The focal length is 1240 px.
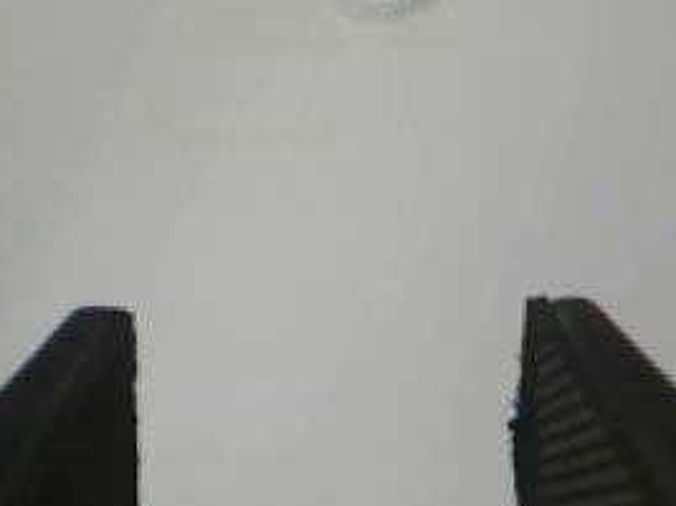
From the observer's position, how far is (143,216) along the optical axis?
41.0 cm

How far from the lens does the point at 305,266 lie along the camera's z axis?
0.402 metres

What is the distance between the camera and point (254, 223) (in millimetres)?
409

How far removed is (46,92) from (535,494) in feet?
1.147

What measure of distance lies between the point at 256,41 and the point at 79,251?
103mm

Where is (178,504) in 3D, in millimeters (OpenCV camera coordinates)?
(-45, 71, 364)

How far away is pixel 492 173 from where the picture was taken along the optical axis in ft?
1.376

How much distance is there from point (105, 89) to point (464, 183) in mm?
131

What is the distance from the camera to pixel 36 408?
96mm

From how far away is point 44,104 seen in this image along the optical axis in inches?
16.97

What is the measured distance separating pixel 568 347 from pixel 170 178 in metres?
0.322

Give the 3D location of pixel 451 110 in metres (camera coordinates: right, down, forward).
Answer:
(0.040, -0.050, 0.432)

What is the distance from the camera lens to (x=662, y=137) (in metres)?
0.427

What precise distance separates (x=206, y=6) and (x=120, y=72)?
0.139 ft

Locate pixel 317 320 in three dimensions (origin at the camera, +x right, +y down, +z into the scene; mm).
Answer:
(-6, 21, 393)

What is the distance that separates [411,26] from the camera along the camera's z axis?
1.478 ft

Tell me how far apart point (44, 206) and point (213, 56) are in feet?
0.270

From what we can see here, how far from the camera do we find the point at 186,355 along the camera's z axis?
38.7cm
